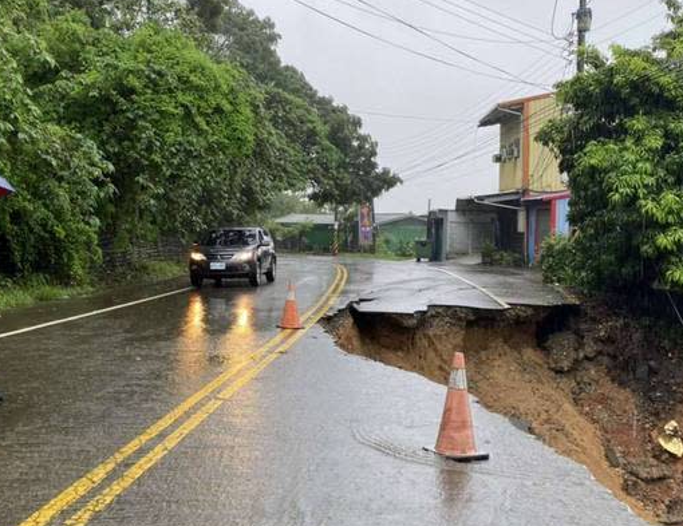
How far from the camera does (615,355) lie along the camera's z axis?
1560cm

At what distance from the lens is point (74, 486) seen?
4902 millimetres

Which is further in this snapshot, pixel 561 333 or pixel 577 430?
pixel 561 333

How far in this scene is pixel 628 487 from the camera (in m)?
11.2

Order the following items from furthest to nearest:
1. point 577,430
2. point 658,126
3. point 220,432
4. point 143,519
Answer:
point 658,126 → point 577,430 → point 220,432 → point 143,519

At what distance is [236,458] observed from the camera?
221 inches

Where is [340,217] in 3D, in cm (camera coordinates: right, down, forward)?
(-6, -333, 5810)

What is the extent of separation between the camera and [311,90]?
2097 inches

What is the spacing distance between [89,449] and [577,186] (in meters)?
12.1

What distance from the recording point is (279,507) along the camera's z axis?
15.3ft

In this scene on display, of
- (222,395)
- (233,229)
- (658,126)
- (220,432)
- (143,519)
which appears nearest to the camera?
(143,519)

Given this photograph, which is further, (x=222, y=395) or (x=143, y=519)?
(x=222, y=395)

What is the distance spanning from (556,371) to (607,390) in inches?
40.6

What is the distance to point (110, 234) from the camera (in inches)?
906

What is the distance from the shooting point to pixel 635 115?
1548 centimetres

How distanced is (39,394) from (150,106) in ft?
41.9

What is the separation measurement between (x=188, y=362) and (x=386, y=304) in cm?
635

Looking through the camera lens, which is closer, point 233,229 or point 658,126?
point 658,126

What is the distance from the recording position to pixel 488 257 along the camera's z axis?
3800 cm

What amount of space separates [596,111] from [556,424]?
748 cm

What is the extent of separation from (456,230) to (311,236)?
1829 centimetres

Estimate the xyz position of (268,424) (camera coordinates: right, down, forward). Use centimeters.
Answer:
(-62, 137, 661)

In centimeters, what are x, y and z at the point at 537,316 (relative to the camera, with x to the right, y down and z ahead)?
(386, 106, 1553)
